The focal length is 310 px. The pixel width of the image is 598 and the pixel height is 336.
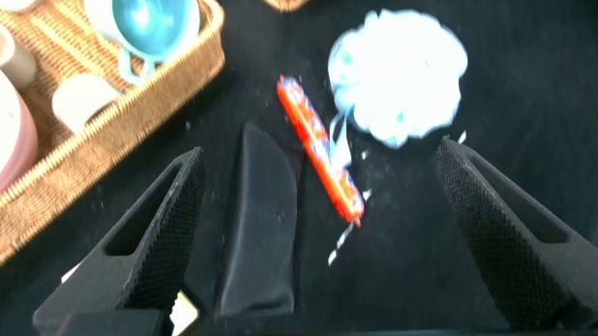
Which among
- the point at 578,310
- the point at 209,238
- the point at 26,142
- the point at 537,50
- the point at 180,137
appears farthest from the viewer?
the point at 537,50

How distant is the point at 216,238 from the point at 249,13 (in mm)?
274

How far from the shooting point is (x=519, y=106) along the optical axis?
0.408m

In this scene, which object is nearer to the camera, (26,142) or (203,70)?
(26,142)

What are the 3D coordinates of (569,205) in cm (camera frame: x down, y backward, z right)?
(4.5, -37.2, 32.2)

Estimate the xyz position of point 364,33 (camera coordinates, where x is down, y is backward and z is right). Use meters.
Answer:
(-0.132, -0.305, 0.064)

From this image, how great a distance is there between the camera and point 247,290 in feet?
0.840

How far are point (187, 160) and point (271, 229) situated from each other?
0.580 feet

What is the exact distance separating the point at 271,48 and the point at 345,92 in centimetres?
12.2

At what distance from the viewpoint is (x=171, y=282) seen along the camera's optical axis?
0.287ft

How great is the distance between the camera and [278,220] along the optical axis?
0.277 metres

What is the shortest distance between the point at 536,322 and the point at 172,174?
105 mm

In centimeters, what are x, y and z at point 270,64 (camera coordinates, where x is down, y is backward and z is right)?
(-12.1, -36.4, -3.3)

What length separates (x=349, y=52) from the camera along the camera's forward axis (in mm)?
302

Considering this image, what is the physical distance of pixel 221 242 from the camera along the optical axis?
11.58 inches

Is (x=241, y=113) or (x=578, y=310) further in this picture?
(x=241, y=113)

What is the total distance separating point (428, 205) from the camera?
33.9 centimetres

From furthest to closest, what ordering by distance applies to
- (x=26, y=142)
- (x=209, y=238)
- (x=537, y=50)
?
(x=537, y=50) > (x=209, y=238) > (x=26, y=142)

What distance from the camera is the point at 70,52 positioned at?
0.313 meters

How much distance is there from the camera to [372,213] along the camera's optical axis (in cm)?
32.7

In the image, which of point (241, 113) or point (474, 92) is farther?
point (474, 92)

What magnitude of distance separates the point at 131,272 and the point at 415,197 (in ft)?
1.040

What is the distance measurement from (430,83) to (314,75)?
0.133 metres
